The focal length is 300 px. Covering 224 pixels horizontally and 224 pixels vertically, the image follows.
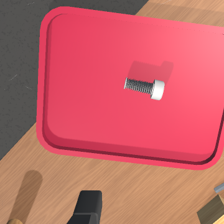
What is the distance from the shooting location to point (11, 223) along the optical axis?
0.452m

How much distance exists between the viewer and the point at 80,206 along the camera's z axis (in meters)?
0.119

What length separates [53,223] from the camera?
0.463m

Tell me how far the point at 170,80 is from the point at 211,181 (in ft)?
0.534

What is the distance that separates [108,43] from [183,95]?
0.118 metres

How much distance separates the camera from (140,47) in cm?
37.7

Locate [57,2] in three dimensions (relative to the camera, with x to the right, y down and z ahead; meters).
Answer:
(-0.066, -0.134, 0.373)

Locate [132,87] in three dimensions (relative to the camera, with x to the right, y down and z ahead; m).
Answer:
(0.026, -0.030, 0.376)

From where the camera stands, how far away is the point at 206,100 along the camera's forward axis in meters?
0.392

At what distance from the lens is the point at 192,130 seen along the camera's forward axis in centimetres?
40.4

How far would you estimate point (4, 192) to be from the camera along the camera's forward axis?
452 mm

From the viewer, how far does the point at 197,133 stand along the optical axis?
0.405m

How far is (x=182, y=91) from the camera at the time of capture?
39.0 centimetres

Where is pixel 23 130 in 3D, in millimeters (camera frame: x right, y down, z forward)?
(-122, 25, 424)
